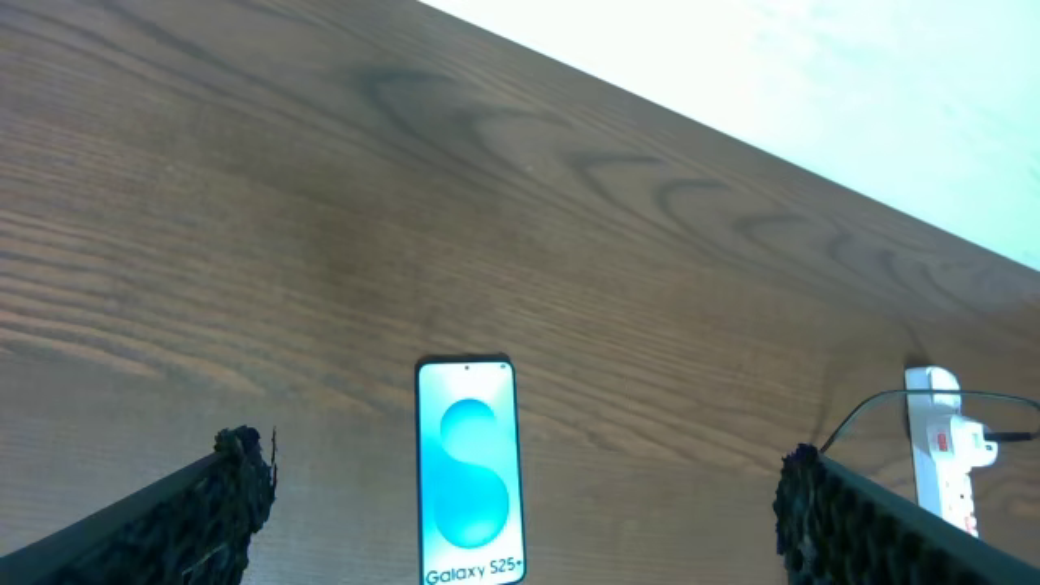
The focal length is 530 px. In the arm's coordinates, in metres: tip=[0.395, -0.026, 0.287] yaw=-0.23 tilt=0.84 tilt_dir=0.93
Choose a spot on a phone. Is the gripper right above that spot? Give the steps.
Phone: at (467, 431)
Spot straight below the gripper: (343, 459)
Offset right in the picture ≈ 0.082 m
Offset up in the picture ≈ 0.020 m
Picture right, in the arm's axes = (cos(yaw), sin(yaw)) = (cos(-0.23), sin(-0.23)) = (0.974, -0.228)
Picture up, in the arm's axes = (-sin(yaw), cos(yaw)) = (0.228, 0.974)
Move = offset right × picture right + offset up × picture up = 0.082 × (0.974, -0.228) + 0.020 × (0.228, 0.974) = (0.084, 0.001) m
Target = tip + move = (0.395, -0.026) + (0.084, 0.001) = (0.479, -0.025) m
Distance to move = √(0.084² + 0.001²) = 0.084 m
Lined up (within 0.02 m)? 0.084 ≥ 0.02, so no
